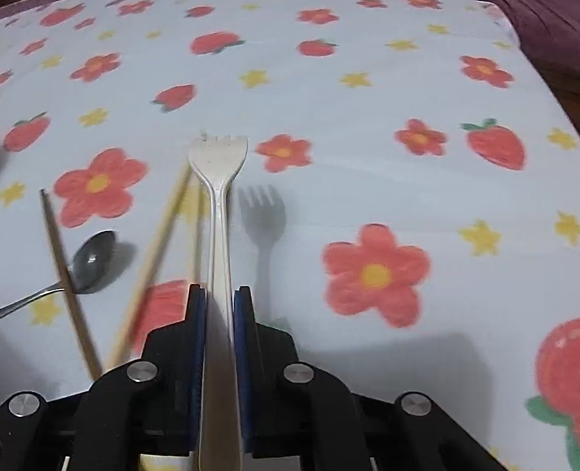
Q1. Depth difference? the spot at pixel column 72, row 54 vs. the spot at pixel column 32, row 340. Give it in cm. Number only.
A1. 18.7

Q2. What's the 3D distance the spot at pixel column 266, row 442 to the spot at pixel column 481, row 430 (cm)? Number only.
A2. 12.2

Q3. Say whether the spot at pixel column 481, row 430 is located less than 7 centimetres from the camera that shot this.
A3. No

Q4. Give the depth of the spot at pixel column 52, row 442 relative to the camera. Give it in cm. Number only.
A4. 5.8

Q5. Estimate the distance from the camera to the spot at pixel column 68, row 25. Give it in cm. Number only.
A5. 41.2

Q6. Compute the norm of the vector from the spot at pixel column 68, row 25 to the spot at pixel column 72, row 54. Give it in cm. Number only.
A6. 12.9

